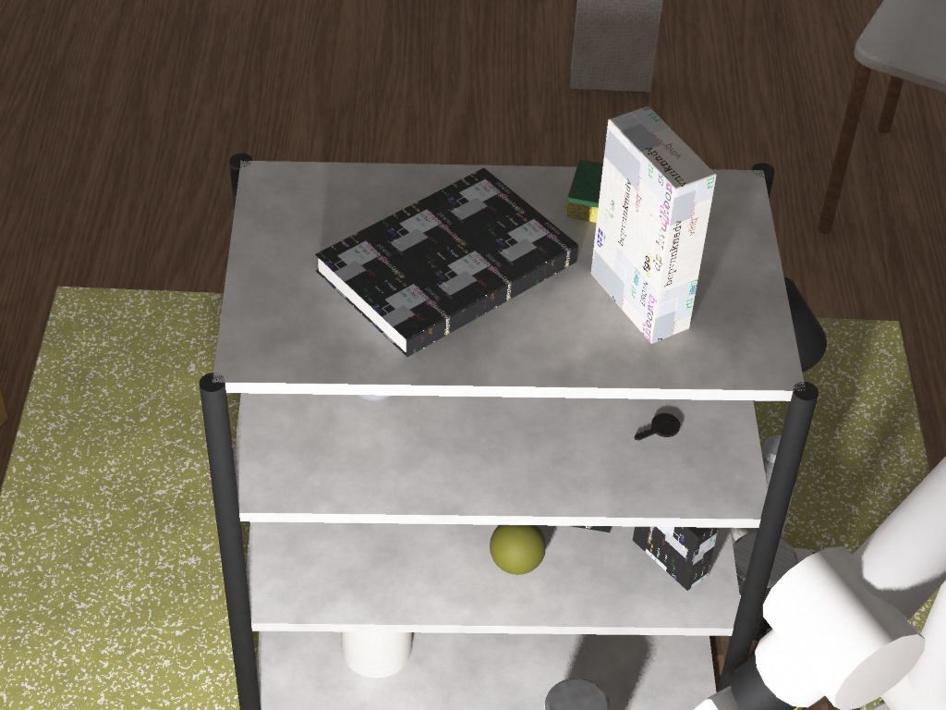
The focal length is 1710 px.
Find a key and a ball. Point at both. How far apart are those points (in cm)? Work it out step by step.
Key: pixel (661, 426), depth ≈ 163.3 cm
Ball: pixel (517, 548), depth ≈ 168.9 cm
Gap in the image plane ≈ 18.4 cm
Depth gap = 168.9 − 163.3 = 5.6 cm
Total distance = √(gap in the image plane² + depth gap²) = √(18.4² + 5.6²) = 19.2 cm
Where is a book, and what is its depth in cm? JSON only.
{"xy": [445, 261], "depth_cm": 150.2}
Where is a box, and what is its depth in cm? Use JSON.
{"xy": [651, 223], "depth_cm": 139.4}
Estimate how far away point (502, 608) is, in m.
1.699
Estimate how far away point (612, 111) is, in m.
3.814
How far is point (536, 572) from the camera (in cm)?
173.1
